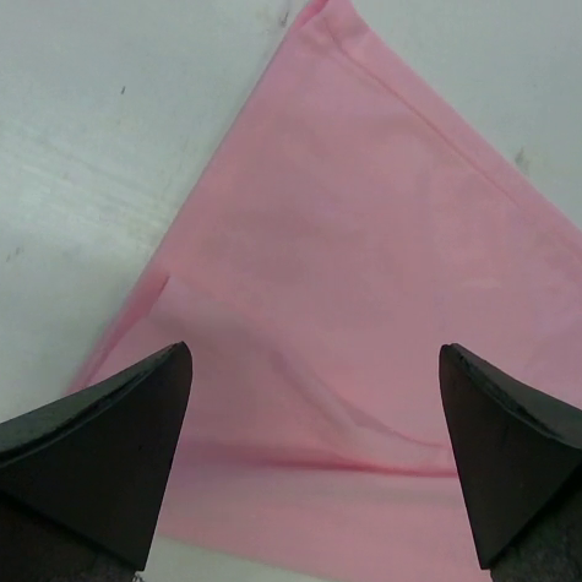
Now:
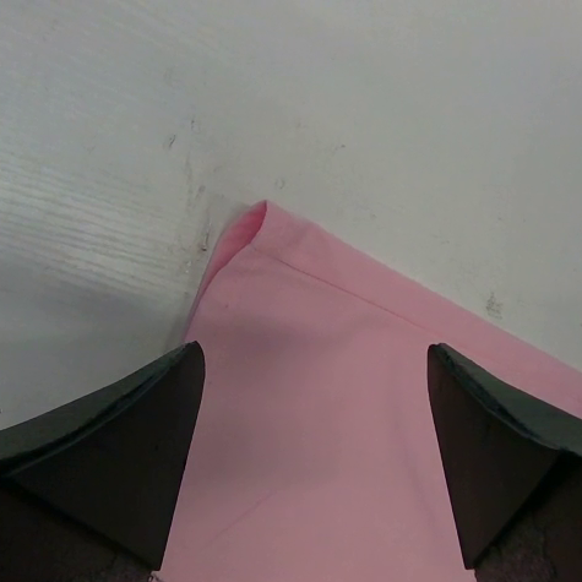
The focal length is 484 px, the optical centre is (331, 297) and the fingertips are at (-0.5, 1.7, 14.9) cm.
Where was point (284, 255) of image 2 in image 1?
[346, 44]
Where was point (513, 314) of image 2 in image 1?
[540, 174]
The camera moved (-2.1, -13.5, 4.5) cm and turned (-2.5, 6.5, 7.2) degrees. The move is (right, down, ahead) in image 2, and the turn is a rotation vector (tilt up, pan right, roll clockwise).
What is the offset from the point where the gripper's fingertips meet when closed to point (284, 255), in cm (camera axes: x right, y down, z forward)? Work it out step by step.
Same point in image 1: (346, 44)
Lens distortion: small
With the camera's turn undone = (346, 44) rotated by (2.5, -6.5, -7.2) degrees = (257, 18)
Disparity in y = 18 − 255 = -237 px
Pixels from centre = 18 − 297 = -279 px
Depth = (focal length × move down − pixels from centre × move ahead) / disparity = (484 × (-13.5) − (-279) × 4.5) / (-237) = (-6534 − (-1255.5)) / (-237) = -5278.5 / (-237) = 22.3 cm
Right of the camera = (x − centre x) × depth / focal length = (284 − 331) × 22.3 / 484 = -2.2 cm
Down from the camera = (y − centre y) × depth / focal length = (255 − 297) × 22.3 / 484 = -1.9 cm
From the fingertips = (right, down, depth) − fingertips = (-2.2, -1.9, 22.3) − (-0.5, 1.7, 14.9) = (-1.7, -3.6, 7.4) cm
Is that point where the fingertips would close? no
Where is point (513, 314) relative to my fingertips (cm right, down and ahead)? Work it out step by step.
Same point in image 1: (540, 174)
Lens distortion: small
With the camera's turn undone = (540, 174) rotated by (2.5, -6.5, -7.2) degrees = (462, 135)
Disparity in y = 135 − 314 = -179 px
Pixels from centre = 135 − 297 = -162 px
Depth = (focal length × move down − pixels from centre × move ahead) / disparity = (484 × (-13.5) − (-162) × 4.5) / (-179) = (-6534 − (-729)) / (-179) = -5805 / (-179) = 32.4 cm
Right of the camera = (x − centre x) × depth / focal length = (513 − 331) × 32.4 / 484 = 12.2 cm
Down from the camera = (y − centre y) × depth / focal length = (314 − 297) × 32.4 / 484 = 1.1 cm
From the fingertips = (right, down, depth) − fingertips = (12.2, 1.1, 32.4) − (-0.5, 1.7, 14.9) = (12.7, -0.6, 17.5) cm
Is that point where the fingertips would close? no
